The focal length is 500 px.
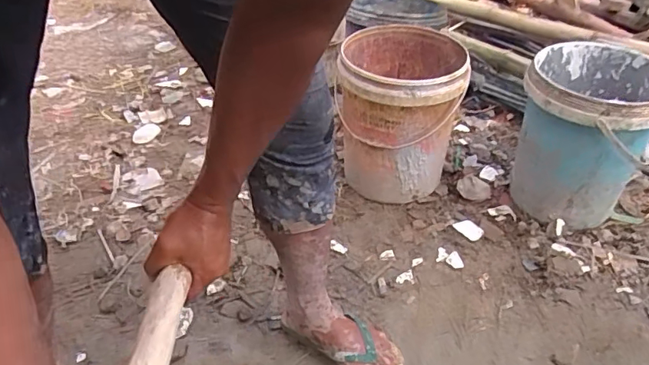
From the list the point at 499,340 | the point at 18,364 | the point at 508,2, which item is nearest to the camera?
the point at 18,364

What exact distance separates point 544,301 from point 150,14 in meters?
2.155

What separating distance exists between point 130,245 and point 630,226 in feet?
3.897

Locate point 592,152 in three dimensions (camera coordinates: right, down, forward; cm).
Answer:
(59.8, -6.6, 109.7)

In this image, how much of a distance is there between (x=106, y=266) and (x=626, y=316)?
43.42 inches

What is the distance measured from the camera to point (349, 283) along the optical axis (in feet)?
3.547

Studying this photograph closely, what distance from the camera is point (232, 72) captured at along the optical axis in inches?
19.57

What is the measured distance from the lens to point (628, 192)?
4.203ft

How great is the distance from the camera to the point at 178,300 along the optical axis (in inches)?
20.28

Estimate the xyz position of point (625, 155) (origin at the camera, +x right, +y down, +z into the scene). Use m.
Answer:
(0.646, -0.057, 1.053)

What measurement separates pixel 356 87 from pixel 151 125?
2.606ft

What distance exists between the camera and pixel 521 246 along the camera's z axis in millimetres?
1157

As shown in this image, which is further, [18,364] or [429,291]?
[429,291]

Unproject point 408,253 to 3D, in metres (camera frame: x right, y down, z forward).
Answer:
(0.197, 0.166, 1.150)

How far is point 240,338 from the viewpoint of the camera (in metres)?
0.974

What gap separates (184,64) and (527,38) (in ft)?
4.411

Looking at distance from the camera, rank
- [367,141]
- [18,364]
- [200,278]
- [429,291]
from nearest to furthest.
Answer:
1. [18,364]
2. [200,278]
3. [429,291]
4. [367,141]

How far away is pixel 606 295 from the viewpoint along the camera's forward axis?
1032 millimetres

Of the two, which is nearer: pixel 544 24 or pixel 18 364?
pixel 18 364

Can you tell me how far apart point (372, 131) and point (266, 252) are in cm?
37.3

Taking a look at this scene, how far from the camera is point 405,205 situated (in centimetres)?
128.6

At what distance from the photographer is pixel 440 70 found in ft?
4.259
